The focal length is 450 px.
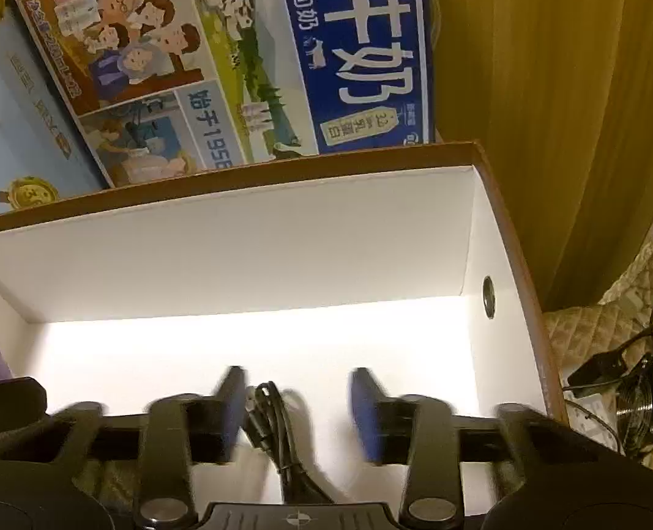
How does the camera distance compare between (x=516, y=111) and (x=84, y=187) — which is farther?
(x=516, y=111)

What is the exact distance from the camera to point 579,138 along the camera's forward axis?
50.3 centimetres

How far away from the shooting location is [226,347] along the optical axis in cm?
28.3

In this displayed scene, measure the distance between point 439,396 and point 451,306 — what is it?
2.34 inches

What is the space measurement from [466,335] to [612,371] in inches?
13.70

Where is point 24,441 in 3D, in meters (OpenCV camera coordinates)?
(-0.056, 0.033, 0.067)

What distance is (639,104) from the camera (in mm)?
472

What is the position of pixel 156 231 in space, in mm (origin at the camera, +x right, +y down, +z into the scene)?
(-91, -18, 235)

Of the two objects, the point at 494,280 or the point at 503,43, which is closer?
the point at 494,280

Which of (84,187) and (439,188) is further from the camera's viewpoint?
(84,187)

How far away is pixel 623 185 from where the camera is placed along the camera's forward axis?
1.899 ft

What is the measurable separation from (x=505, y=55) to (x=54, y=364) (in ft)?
1.63

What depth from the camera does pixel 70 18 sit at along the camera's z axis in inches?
9.69

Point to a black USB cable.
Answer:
[274, 426]

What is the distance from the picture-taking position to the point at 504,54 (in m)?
0.41

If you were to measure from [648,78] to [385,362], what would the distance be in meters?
0.51

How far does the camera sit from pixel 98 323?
30.9 cm

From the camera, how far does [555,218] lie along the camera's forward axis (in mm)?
609
